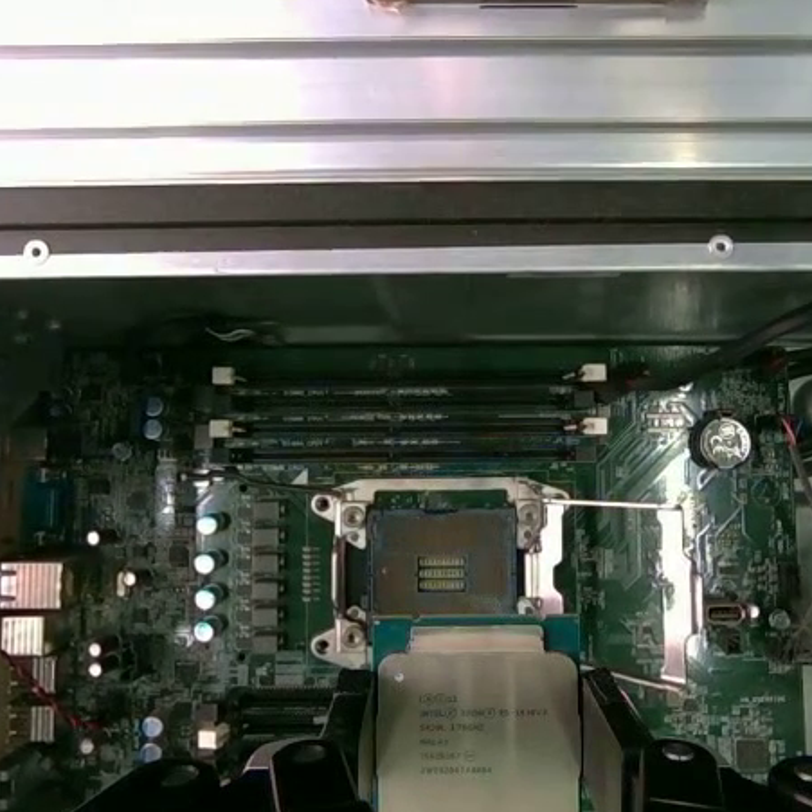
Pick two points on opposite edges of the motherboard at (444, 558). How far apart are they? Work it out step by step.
Real size ≈ 30.4 cm
Opposite edges: (1, 571), (795, 549)
Size in pixels = √((795 − 1)² + (571 − 549)²) = 794 px
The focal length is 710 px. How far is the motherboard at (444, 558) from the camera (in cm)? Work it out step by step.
Distance = focal length × real size / size in pixels = 710 × 30.4 / 794 = 27.2 cm
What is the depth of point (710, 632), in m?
0.283
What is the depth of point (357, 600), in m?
0.281
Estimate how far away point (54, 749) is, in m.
0.271
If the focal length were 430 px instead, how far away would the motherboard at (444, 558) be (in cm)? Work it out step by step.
Distance = focal length × real size / size in pixels = 430 × 30.4 / 794 = 16.5 cm
